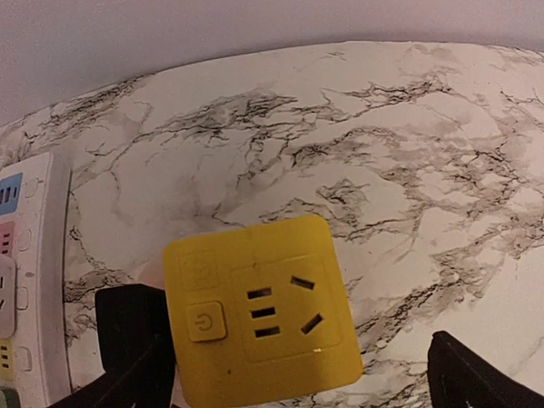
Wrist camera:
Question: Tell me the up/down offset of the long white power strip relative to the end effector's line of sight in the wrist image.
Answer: 2.2 centimetres up relative to the gripper axis.

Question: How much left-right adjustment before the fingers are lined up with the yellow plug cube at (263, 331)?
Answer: Something like 1.1 centimetres to the left.

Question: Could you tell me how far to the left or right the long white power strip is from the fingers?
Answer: Estimate: 20.2 centimetres to the left.

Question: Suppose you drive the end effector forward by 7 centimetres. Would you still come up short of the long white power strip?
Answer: yes

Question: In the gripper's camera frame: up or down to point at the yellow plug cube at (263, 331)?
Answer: Up, in its own frame.

